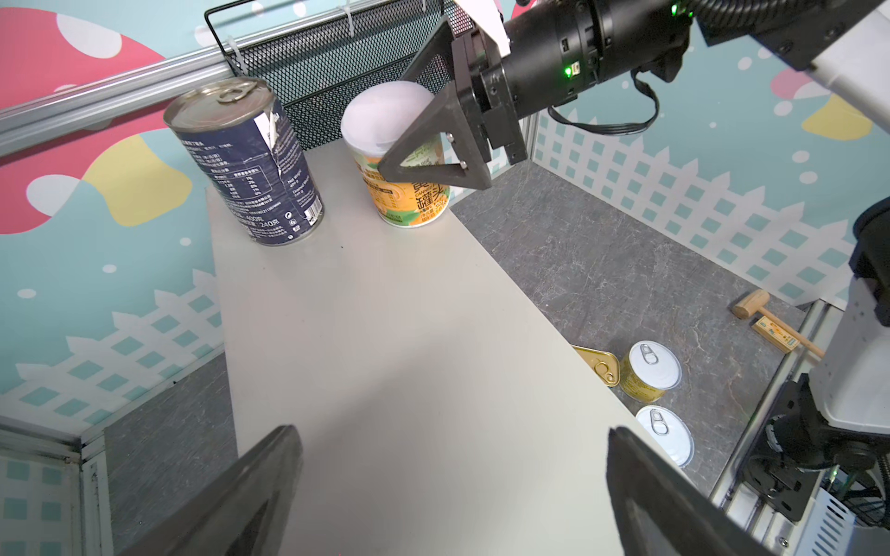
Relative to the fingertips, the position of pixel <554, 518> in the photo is lower.
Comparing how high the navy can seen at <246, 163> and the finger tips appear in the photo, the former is higher.
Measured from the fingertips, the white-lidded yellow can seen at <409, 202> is 20.2 cm away.
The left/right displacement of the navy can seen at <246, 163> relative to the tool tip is 14.7 cm left.
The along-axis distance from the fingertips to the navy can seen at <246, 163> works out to 17.7 cm.
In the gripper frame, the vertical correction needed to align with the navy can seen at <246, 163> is 5.0 cm up.
